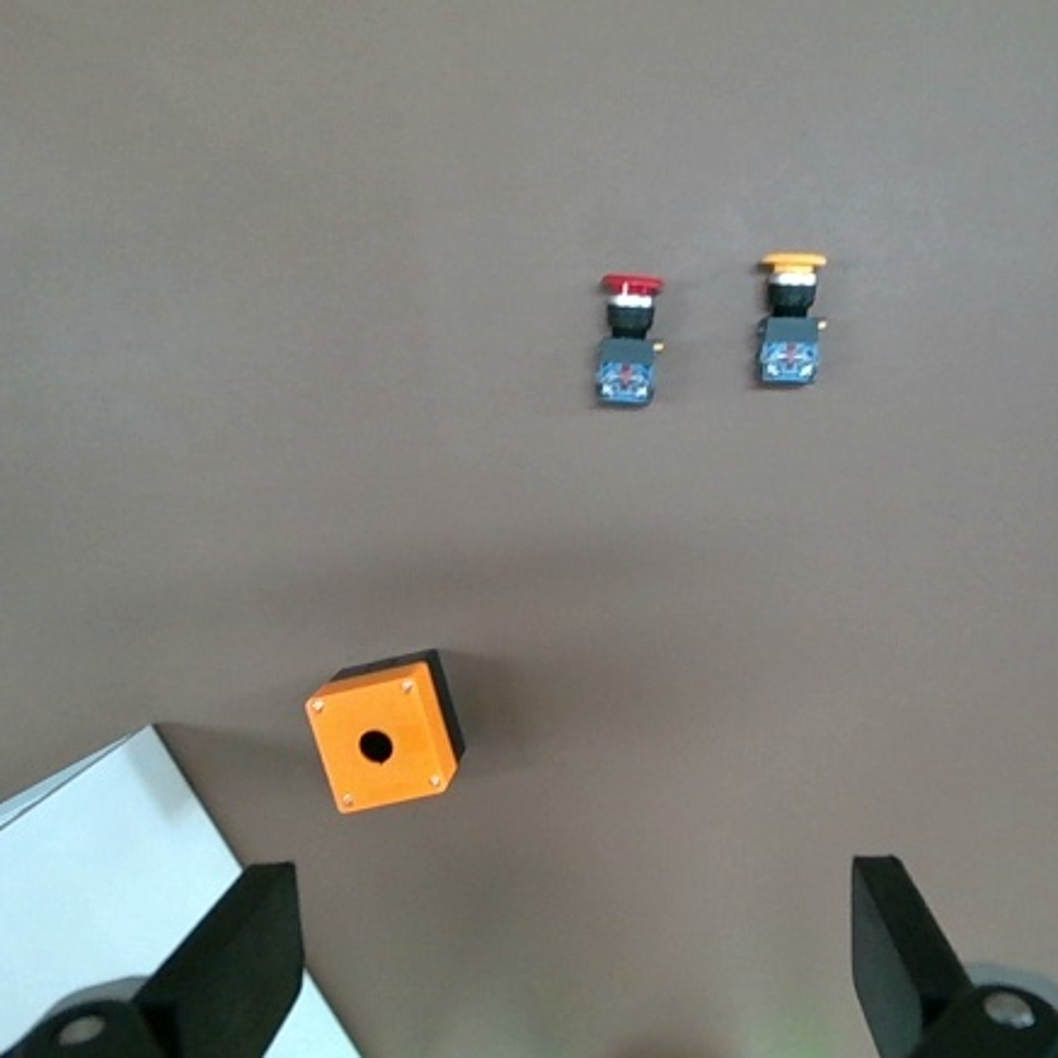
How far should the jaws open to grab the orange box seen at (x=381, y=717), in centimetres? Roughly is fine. Roughly 9 centimetres.
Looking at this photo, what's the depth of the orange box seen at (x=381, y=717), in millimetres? The camera is 582 millimetres from the orange box seen at (x=381, y=717).
